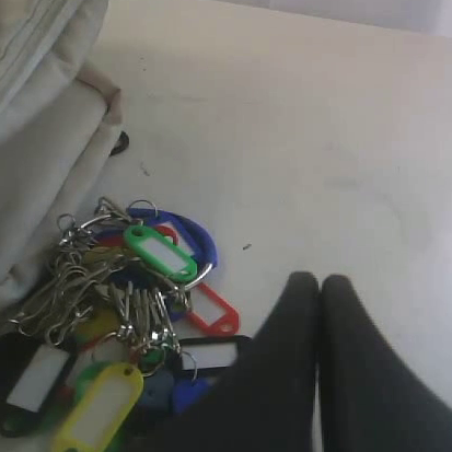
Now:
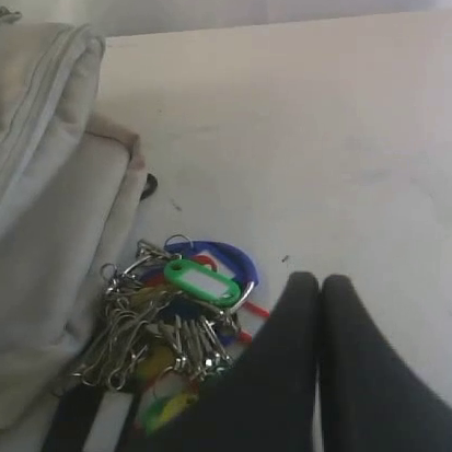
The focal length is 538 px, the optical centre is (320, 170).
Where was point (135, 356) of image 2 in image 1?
[79, 314]
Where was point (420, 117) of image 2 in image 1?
[401, 137]
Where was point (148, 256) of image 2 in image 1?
[107, 215]
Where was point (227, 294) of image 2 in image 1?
[184, 271]
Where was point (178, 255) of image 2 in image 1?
[140, 221]
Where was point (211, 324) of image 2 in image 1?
[163, 297]
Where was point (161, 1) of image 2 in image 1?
out of view
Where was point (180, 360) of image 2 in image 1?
[125, 328]
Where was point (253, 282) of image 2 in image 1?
[211, 264]
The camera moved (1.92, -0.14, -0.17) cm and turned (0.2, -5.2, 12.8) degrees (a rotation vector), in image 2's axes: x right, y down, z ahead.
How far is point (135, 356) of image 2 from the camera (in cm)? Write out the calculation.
In image 1: (79, 314)
Lens distortion: small
Corrected for the turn = (79, 314) rotated by (-0.2, 5.2, -12.8) degrees = (171, 354)
Parallax in x = 171 - 135 = 36 px
Pixels from centre = 171 - 320 = -149 px
Depth = (focal length · move right - pixels from centre · move ahead) / parallax = (538 · 1.92 - (-149) · (-0.17)) / 36 = (1032.96 - 25.33) / 36 = 1007.63 / 36 = 28.0 cm
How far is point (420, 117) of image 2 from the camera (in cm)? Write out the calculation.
In image 1: (401, 137)
Lens distortion: small
Corrected for the turn = (401, 137) rotated by (-0.2, 5.2, -12.8) degrees = (442, 115)
Parallax in x = 442 - 420 = 22 px
Pixels from centre = 442 - 320 = 122 px
Depth = (focal length · move right - pixels from centre · move ahead) / parallax = (538 · 1.92 - 122 · (-0.17)) / 22 = (1032.96 - (-20.74)) / 22 = 1053.7 / 22 = 47.9 cm
